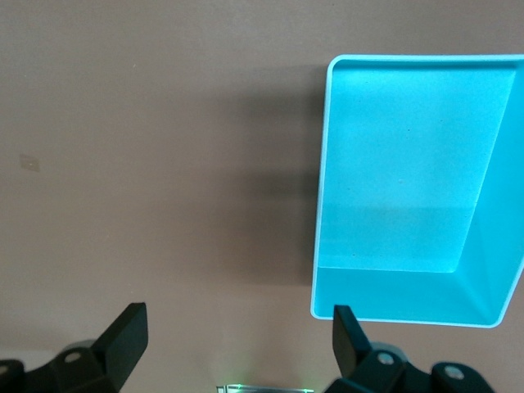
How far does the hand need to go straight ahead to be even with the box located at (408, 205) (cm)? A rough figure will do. 29 centimeters
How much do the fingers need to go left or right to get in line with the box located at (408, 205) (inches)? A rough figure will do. 9 inches right
